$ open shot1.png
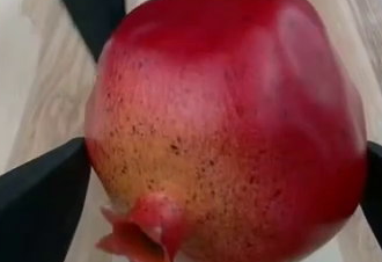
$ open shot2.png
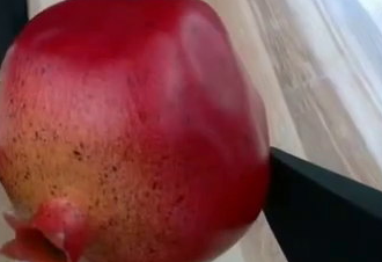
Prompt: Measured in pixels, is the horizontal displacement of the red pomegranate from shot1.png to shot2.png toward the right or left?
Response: left

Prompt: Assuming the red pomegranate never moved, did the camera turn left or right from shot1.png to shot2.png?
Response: right

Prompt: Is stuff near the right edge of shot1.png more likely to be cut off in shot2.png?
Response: no

